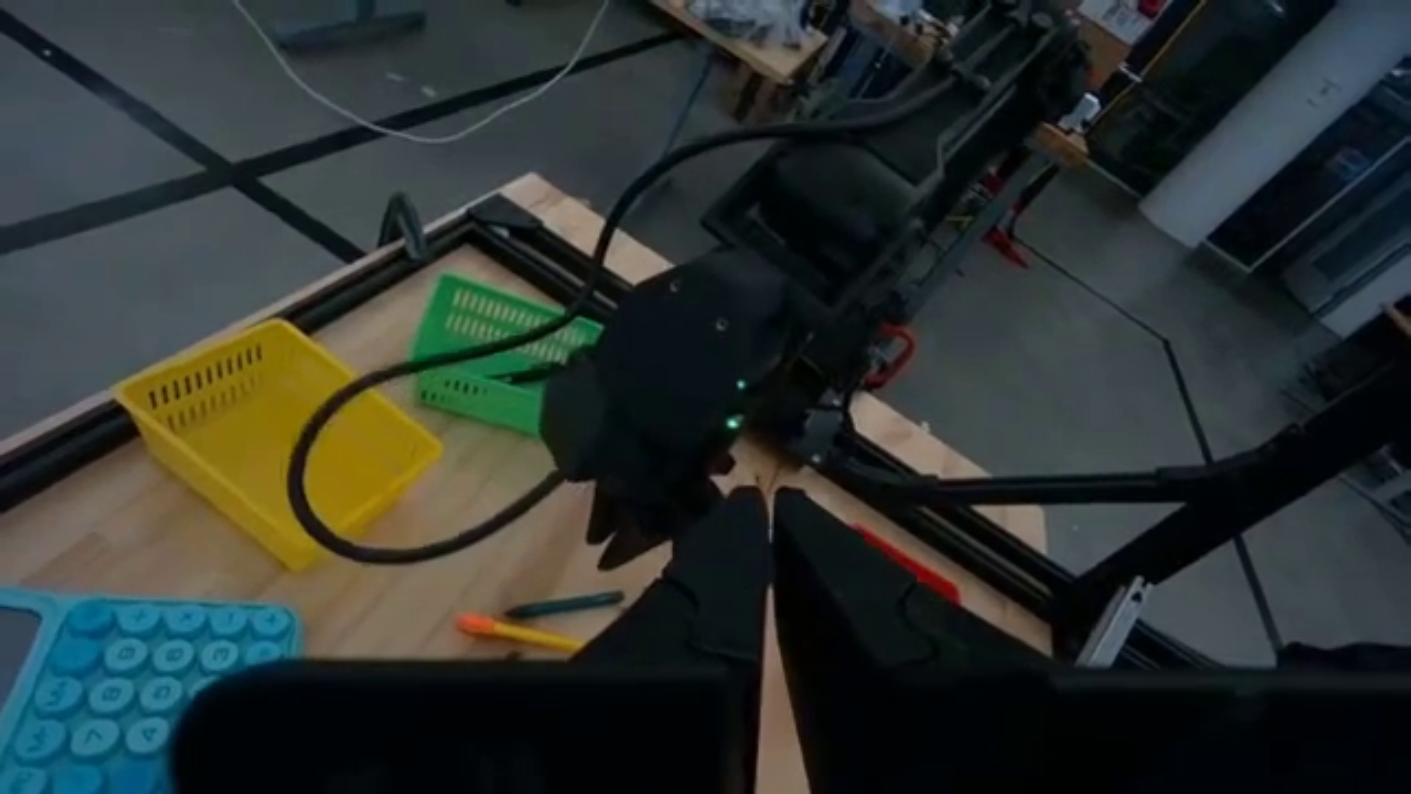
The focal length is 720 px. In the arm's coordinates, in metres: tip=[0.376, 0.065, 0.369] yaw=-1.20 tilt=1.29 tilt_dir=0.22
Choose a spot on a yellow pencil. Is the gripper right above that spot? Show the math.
Yellow pencil: pixel (472, 625)
Spot straight below the gripper: below the image
Error right in the image ≈ -0.006 m
Error up in the image ≈ 0.198 m
Image right, in the arm's axes = (cos(yaw), sin(yaw)) = (cos(-1.20), sin(-1.20)) = (0.362, -0.932)
Image up, in the arm's axes = (-sin(yaw), cos(yaw)) = (0.932, 0.362)
Move = error right × image right + error up × image up = -0.006 × (0.362, -0.932) + 0.198 × (0.932, 0.362) = (0.182, 0.077) m
Goal = tip + move = (0.376, 0.065) + (0.182, 0.077) = (0.558, 0.142) m
Length of the move = √(0.182² + 0.077²) = 0.198 m
Lined up (within 0.02 m)? 0.198 ≥ 0.02, so no
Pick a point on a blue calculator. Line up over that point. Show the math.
Blue calculator: pixel (111, 660)
Spot straight below the gripper: below the image
Error right in the image ≈ -0.168 m
Error up in the image ≈ 0.118 m
Image right, in the arm's axes = (cos(yaw), sin(yaw)) = (cos(-1.20), sin(-1.20)) = (0.362, -0.932)
Image up, in the arm's axes = (-sin(yaw), cos(yaw)) = (0.932, 0.362)
Move = error right × image right + error up × image up = -0.168 × (0.362, -0.932) + 0.118 × (0.932, 0.362) = (0.049, 0.199) m
Goal = tip + move = (0.376, 0.065) + (0.049, 0.199) = (0.425, 0.264) m
Length of the move = √(0.049² + 0.199²) = 0.205 m
Lined up before moving (within 0.02 m)? 0.205 ≥ 0.02, so no
